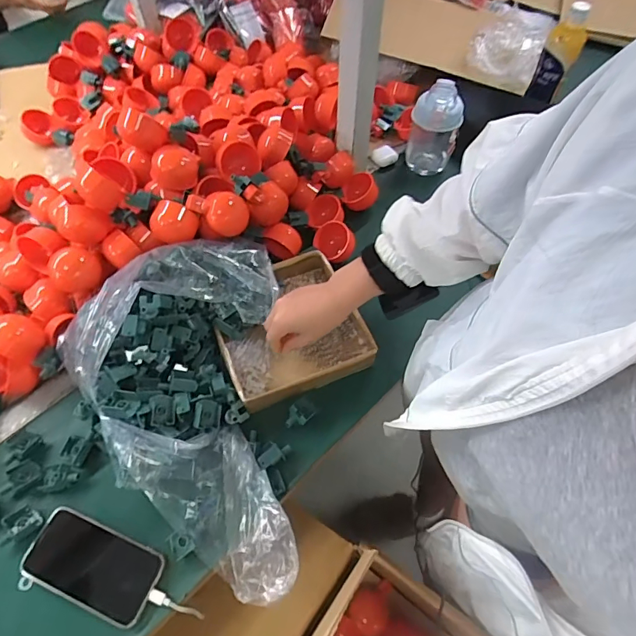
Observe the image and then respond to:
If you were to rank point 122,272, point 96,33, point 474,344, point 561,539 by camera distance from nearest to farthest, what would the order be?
point 561,539
point 474,344
point 122,272
point 96,33

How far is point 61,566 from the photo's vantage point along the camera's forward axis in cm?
48.1

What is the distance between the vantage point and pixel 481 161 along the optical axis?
386 millimetres

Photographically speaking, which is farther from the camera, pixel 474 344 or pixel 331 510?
pixel 331 510

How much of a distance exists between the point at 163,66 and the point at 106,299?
526mm

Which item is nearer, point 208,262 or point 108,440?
point 108,440

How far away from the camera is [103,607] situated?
1.525 ft

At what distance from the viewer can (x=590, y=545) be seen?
0.822ft

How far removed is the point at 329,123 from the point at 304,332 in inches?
17.16

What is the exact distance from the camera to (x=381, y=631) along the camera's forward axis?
623mm

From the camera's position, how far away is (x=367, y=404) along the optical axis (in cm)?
59.7

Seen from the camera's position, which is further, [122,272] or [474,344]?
[122,272]

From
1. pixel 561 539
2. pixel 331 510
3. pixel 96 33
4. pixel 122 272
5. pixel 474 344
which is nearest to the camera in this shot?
pixel 561 539

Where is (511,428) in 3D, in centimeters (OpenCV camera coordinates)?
(13.5, 7.7, 30.7)

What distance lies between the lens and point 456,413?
0.357 m

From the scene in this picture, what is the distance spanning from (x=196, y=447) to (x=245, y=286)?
0.695ft

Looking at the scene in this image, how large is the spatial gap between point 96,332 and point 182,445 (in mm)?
163

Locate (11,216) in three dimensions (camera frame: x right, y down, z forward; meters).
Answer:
(-0.530, -0.175, 0.761)

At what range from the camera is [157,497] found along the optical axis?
487 millimetres

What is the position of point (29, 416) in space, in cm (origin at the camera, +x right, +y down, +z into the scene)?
(-37.7, 12.8, 57.6)

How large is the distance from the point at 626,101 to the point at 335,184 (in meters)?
0.534

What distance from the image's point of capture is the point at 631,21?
112.9 cm

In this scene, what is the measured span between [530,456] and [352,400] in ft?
1.009
